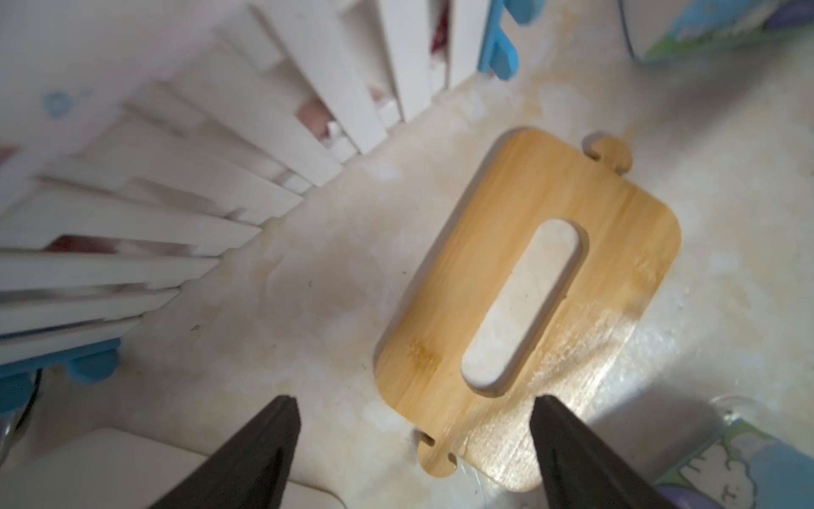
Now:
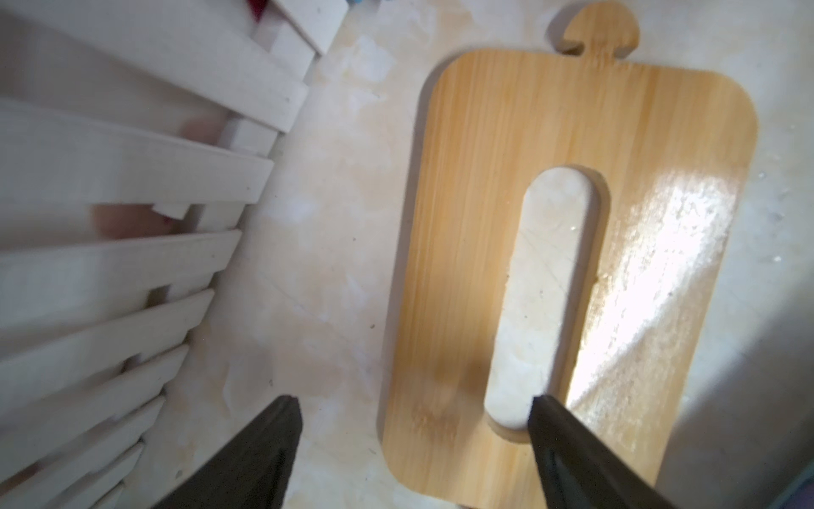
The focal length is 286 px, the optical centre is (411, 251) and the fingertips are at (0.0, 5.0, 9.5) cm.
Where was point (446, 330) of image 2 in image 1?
[456, 295]
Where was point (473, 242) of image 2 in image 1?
[496, 242]
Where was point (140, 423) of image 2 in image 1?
[192, 271]
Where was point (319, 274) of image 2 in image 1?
[382, 221]
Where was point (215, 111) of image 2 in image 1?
[388, 86]
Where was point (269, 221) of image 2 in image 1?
[363, 171]
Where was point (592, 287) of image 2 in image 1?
[560, 302]
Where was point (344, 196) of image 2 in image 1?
[422, 178]
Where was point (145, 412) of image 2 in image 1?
[200, 263]
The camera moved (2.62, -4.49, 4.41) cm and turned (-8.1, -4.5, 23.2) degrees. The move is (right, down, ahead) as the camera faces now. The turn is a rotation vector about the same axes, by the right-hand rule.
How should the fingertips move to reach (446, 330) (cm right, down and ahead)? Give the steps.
In image 1: (456, 295)
Lens distortion: small
Corrected for the turn = (456, 295) rotated by (8.1, 4.5, -23.2) degrees = (484, 230)
Parallax in y = 230 - 330 = -100 px
Pixels from centre = 230 - 251 = -21 px
Depth = (focal length * move down - pixels from centre * move ahead) / parallax = (286 * (-4.49) - (-21) * 4.41) / (-100) = (-1284.14 - (-92.61)) / (-100) = -1191.53 / (-100) = 11.9 cm
Right of the camera ≈ 1.5 cm
Down from the camera ≈ 3.1 cm
Offset = (right, down, depth) - fingertips = (1.5, 3.1, 11.9) - (0.0, 5.0, 9.5) = (1.5, -1.9, 2.4) cm
Would the fingertips close on that exact spot? no
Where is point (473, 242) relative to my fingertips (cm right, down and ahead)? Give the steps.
In image 1: (496, 242)
Lens distortion: small
Corrected for the turn = (496, 242) rotated by (8.1, 4.5, -23.2) degrees = (503, 162)
Parallax in y = 162 - 242 = -80 px
Pixels from centre = 162 - 251 = -89 px
Depth = (focal length * move down - pixels from centre * move ahead) / parallax = (286 * (-4.49) - (-89) * 4.41) / (-80) = (-1284.14 - (-392.49)) / (-80) = -891.65 / (-80) = 11.1 cm
Right of the camera = (x - centre x) * depth / focal length = (473 - 411) * 11.1 / 286 = 2.4 cm
Down from the camera = (y - centre y) * depth / focal length = (242 - 251) * 11.1 / 286 = -0.3 cm
Offset = (right, down, depth) - fingertips = (2.4, -0.3, 11.1) - (0.0, 5.0, 9.5) = (2.4, -5.3, 1.6) cm
Would the fingertips close on that exact spot? no
